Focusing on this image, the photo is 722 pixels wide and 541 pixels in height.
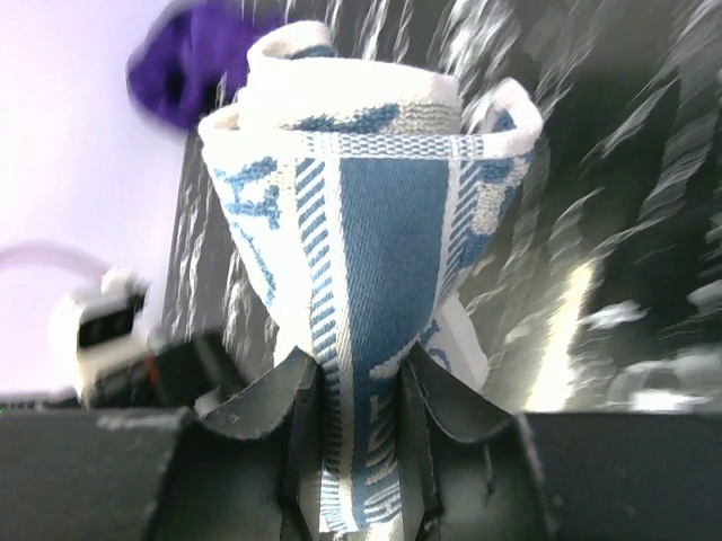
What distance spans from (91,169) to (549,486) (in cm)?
76.4

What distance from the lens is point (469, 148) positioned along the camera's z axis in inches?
3.39

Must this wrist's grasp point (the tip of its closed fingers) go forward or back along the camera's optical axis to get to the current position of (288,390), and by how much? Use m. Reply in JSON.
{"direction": "back", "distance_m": 0.061}

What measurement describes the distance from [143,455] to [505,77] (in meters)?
0.297

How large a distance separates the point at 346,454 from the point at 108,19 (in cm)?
71.3

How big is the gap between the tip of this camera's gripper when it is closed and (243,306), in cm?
40.7

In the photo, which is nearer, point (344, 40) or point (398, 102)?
point (398, 102)

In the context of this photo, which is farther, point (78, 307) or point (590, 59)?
point (78, 307)

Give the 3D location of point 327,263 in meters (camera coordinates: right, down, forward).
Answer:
(-0.008, -0.003, 0.092)

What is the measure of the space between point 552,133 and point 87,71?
2.084ft

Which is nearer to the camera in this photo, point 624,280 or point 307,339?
point 307,339

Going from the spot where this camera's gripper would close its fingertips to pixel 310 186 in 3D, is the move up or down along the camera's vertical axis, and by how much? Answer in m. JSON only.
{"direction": "up", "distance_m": 0.036}

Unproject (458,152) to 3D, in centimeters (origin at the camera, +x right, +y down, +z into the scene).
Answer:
(1.8, -2.4, 8.6)

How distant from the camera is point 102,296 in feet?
1.023

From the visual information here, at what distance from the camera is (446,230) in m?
0.093

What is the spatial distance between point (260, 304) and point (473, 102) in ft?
1.044

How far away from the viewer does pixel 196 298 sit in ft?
2.092

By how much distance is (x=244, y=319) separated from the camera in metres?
0.527

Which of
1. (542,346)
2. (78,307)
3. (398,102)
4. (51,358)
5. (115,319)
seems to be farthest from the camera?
(51,358)

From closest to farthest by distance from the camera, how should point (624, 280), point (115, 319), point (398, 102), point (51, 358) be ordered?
point (398, 102), point (624, 280), point (115, 319), point (51, 358)

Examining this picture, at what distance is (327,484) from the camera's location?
11.7 centimetres

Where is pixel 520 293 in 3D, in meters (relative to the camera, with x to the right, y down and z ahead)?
(0.094, 0.011, 0.266)

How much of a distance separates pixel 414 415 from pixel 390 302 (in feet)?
0.094

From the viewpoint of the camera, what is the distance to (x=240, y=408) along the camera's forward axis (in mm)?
78

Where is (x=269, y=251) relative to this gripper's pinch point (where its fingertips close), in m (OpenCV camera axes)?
(-0.019, -0.024, -0.055)

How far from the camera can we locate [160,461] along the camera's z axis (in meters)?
0.032

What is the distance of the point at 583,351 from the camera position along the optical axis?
0.238 metres
